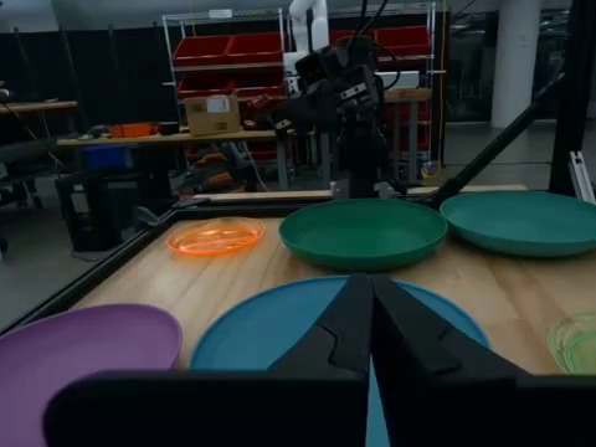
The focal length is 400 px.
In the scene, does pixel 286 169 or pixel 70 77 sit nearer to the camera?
pixel 286 169

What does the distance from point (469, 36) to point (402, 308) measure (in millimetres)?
5237

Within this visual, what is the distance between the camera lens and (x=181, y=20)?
3.712 meters

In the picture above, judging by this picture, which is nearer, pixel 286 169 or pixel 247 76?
pixel 286 169

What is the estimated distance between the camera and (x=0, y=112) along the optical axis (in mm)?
2927

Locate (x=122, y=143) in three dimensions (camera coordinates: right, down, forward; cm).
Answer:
(-110.6, -50.8, 267.7)

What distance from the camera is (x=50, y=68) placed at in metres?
3.653

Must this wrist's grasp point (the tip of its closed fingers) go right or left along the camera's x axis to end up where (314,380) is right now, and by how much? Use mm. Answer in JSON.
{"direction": "left", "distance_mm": 20}

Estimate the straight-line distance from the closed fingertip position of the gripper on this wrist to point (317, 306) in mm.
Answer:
339

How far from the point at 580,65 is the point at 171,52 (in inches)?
143.40

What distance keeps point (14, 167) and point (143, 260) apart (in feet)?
10.950

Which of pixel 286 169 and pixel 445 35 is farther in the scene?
pixel 445 35

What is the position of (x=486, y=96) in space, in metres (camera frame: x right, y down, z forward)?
(2.245, -1.521, 4.591)

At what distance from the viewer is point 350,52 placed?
0.606 meters

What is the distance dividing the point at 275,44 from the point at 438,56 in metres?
1.565

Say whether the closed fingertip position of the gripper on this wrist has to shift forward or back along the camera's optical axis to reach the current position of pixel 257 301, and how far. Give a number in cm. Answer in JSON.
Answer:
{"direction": "forward", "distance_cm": 34.5}

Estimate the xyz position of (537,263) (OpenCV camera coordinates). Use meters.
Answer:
(0.326, 0.055, 0.516)

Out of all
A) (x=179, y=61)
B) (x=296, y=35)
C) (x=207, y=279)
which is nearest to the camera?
(x=207, y=279)

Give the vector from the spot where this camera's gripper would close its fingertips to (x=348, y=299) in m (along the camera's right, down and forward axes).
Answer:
(-0.011, -0.004, -0.021)

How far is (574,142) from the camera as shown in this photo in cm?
65.5

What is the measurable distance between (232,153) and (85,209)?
3.432 feet

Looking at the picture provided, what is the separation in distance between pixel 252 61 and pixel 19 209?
246.9 cm

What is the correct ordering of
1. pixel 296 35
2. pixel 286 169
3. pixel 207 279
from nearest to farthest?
1. pixel 207 279
2. pixel 296 35
3. pixel 286 169

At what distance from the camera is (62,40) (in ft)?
11.864

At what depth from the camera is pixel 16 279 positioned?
8.007 feet

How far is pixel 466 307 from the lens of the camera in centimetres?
42.9

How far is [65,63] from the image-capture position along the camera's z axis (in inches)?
143.82
